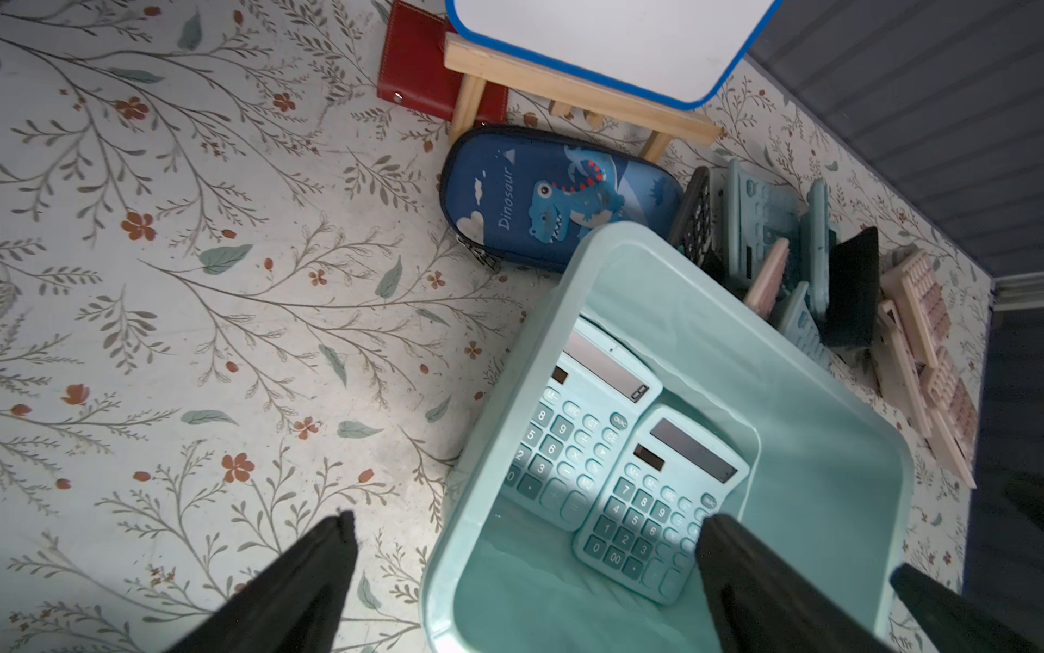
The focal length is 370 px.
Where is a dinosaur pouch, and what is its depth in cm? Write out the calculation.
Position in the image: (530, 186)
Opposite edges: (540, 267), (572, 138)
Span in pixels = √((572 − 540)² + (267 − 138)²) = 133 px
Actual span ≈ 10.7 cm
Depth = focal length × actual span ÷ span in pixels = 370 × 10.7 ÷ 133 = 29.8 cm
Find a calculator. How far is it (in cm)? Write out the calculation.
Position in the image: (600, 390)
Opposite edges: (527, 509), (624, 347)
Span in pixels = √((624 − 527)² + (509 − 347)²) = 189 px
Actual span ≈ 14.5 cm
Depth = focal length × actual span ÷ span in pixels = 370 × 14.5 ÷ 189 = 28.4 cm
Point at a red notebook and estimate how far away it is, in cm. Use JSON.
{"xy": [415, 75], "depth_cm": 29.6}
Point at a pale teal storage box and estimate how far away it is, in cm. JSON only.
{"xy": [763, 390], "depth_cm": 28.0}
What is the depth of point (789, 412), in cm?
29.0
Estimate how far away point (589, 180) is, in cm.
31.5
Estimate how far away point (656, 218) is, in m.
0.34
